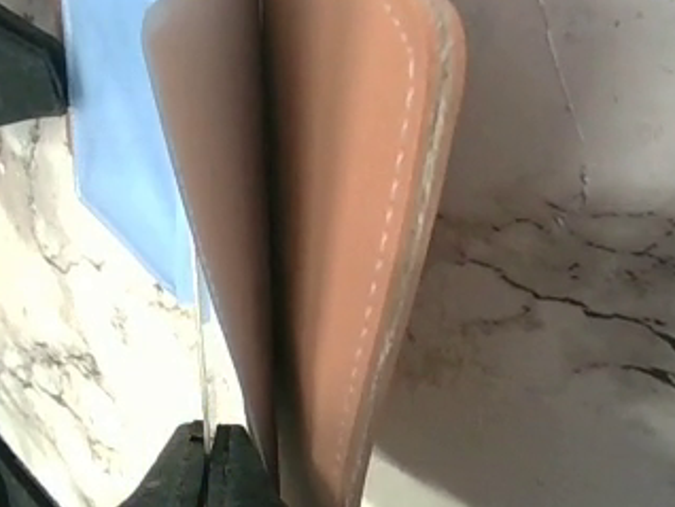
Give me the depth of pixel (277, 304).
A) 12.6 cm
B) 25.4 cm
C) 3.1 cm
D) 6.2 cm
A) 12.6 cm
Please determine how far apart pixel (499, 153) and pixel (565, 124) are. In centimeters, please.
1.1 cm.
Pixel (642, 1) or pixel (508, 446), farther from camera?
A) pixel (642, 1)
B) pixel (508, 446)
B) pixel (508, 446)
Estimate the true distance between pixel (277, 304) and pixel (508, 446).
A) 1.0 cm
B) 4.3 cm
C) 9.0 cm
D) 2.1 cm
B) 4.3 cm
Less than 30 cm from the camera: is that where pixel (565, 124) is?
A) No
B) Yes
B) Yes
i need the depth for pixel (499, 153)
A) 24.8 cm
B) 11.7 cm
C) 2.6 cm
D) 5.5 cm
B) 11.7 cm
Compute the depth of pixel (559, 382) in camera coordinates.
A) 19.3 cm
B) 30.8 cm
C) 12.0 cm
C) 12.0 cm
